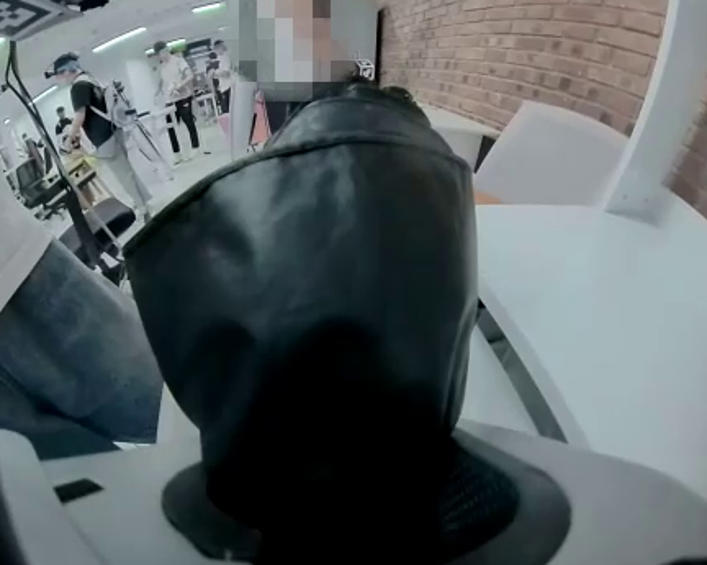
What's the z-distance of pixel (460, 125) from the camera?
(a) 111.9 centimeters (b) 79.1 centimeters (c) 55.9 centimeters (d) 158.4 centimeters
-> b
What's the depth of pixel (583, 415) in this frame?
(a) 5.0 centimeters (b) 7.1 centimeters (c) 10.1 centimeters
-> c
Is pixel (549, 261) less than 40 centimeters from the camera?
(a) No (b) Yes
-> b
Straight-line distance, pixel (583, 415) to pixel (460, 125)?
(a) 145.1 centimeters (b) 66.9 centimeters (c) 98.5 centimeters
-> c
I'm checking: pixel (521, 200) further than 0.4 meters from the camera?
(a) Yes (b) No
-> a
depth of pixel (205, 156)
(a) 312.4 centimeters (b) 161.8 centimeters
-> a
